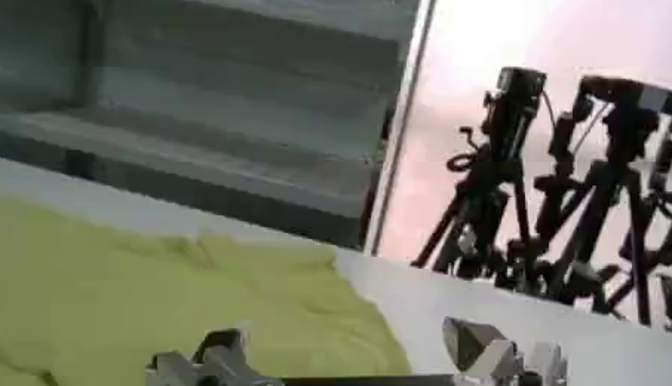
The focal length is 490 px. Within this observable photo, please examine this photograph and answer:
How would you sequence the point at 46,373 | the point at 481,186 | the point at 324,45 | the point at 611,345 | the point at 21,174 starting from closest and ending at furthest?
the point at 46,373
the point at 611,345
the point at 21,174
the point at 481,186
the point at 324,45

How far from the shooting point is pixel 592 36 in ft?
4.658

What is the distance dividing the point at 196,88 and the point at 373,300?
1135 mm

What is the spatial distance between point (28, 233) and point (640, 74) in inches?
61.27

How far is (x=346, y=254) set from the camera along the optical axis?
570mm

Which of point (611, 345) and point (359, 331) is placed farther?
point (611, 345)

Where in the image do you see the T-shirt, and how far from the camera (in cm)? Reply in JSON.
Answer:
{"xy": [82, 305], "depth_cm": 36.8}

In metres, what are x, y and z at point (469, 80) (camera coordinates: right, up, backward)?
(0.390, 0.323, -1.456)

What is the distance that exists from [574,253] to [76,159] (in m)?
1.402

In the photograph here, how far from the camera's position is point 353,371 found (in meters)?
0.350

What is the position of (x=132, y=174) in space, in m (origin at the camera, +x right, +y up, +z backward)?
(-0.610, 0.053, -1.487)

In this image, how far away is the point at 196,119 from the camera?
1459mm

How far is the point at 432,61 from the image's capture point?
4.781ft

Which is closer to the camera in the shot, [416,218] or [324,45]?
[324,45]

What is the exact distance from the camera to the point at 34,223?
490 millimetres

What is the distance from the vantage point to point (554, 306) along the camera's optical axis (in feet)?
1.770

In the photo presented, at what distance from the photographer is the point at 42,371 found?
29.1 centimetres

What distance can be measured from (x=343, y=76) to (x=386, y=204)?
381 mm
